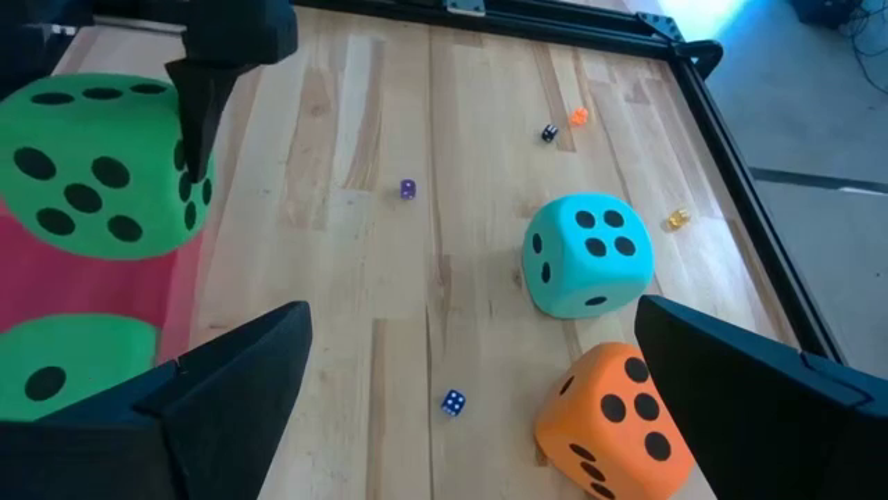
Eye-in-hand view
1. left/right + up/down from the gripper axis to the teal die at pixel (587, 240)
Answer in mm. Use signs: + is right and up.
(99, -60)
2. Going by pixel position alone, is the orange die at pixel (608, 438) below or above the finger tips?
below
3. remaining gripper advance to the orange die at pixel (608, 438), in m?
0.115
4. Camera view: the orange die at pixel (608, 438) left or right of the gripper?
right
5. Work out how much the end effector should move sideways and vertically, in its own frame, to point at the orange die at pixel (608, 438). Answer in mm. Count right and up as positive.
(88, -144)
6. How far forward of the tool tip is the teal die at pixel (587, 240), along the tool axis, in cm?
22.7
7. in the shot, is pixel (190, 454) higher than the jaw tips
no
